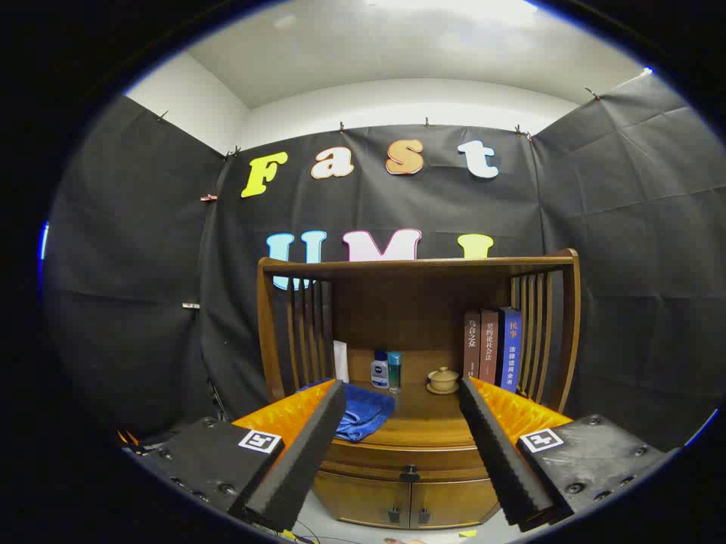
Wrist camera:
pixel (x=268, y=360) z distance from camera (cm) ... 41.6
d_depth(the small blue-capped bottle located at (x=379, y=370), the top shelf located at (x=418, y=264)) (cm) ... 27.5
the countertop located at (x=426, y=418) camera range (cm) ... 44.1
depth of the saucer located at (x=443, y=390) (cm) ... 55.3
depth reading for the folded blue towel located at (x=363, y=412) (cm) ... 41.8
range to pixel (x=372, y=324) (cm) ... 72.7
